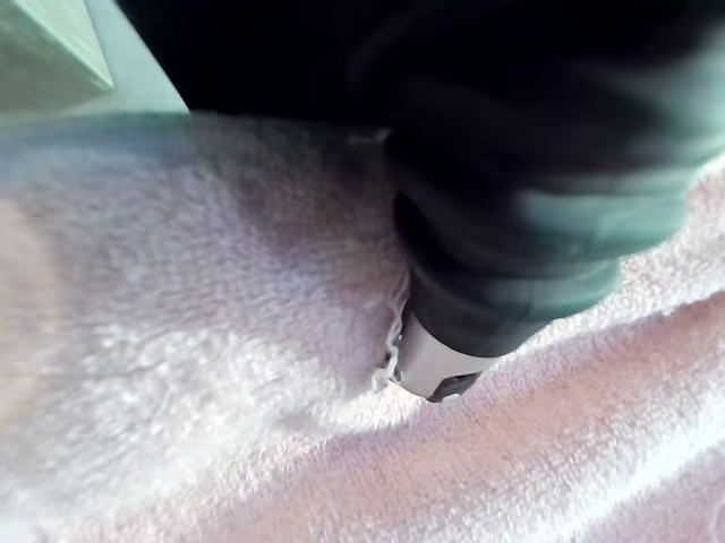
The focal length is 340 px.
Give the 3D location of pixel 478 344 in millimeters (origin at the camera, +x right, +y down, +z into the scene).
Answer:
(24, 14, 79)

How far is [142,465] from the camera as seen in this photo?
4.56 inches

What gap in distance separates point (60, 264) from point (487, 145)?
123 mm

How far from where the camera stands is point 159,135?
4.73 inches

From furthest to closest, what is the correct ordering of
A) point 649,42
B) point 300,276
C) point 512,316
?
1. point 300,276
2. point 512,316
3. point 649,42

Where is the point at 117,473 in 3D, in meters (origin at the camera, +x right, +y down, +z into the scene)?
(-0.086, 0.064, 0.115)

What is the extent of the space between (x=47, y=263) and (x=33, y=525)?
93 millimetres

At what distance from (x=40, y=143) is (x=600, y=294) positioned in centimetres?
17.8

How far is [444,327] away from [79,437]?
10.9 centimetres

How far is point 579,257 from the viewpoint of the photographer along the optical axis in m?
0.06

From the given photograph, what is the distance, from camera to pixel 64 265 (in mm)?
102

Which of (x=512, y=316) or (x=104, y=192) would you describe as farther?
(x=104, y=192)

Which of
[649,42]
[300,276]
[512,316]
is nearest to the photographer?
[649,42]

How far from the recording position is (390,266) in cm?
11.4

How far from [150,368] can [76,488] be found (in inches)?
2.16

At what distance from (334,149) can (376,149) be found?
0.049 feet

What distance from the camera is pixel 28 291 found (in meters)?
0.09

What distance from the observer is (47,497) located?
0.355ft

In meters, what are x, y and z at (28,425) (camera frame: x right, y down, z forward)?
(-0.097, 0.040, 0.095)

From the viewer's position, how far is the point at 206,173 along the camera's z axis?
0.390ft

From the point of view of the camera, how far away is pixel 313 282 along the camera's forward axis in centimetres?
10.4

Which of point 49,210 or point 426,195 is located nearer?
point 426,195
